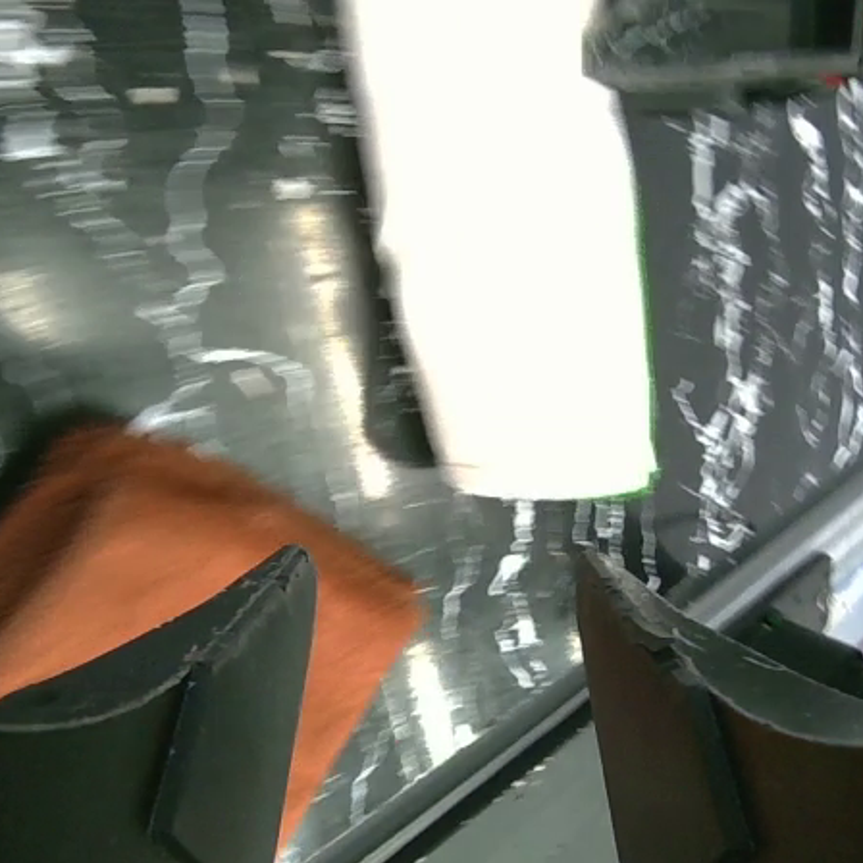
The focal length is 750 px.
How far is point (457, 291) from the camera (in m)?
0.261
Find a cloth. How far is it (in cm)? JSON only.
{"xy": [497, 158], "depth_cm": 24.5}
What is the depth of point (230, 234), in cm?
23.7
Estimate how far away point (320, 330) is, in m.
0.263
